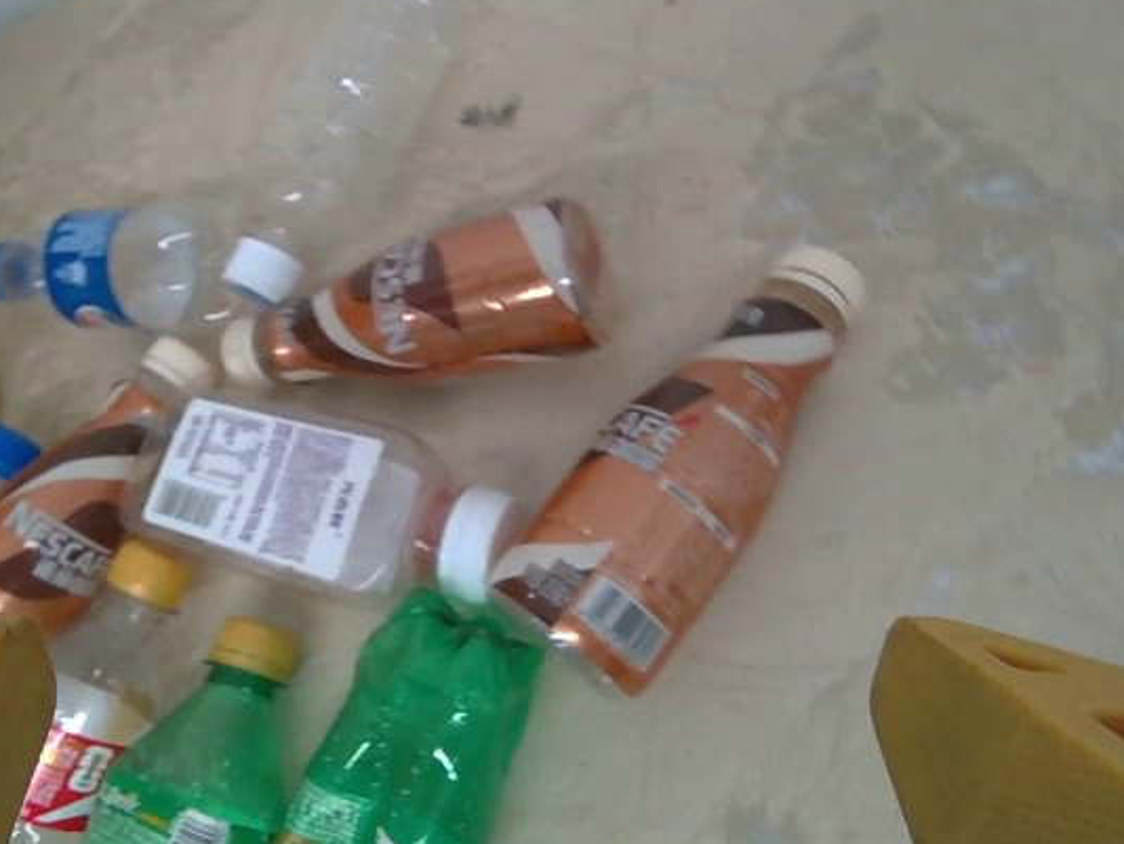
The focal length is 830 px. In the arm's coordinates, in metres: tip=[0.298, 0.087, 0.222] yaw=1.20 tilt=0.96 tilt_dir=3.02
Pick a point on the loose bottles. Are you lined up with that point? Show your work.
Loose bottles: pixel (422, 308)
Spot straight below the gripper: (680, 724)
Offset right in the image: about -0.069 m
Offset up in the image: about 0.135 m
Image right, in the arm's axes = (cos(yaw), sin(yaw)) = (cos(1.20), sin(1.20)) = (0.362, 0.932)
Image up, in the arm's axes = (-sin(yaw), cos(yaw)) = (-0.932, 0.362)
Move = offset right * image right + offset up * image up = -0.069 * (0.362, 0.932) + 0.135 * (-0.932, 0.362) = (-0.151, -0.015) m
Goal = tip + move = (0.298, 0.087) + (-0.151, -0.015) = (0.147, 0.072) m
Distance to move = sqrt((-0.151)^2 + (-0.015)^2) = 0.152 m
Lined up (within 0.02 m)? 0.152 >= 0.02, so no
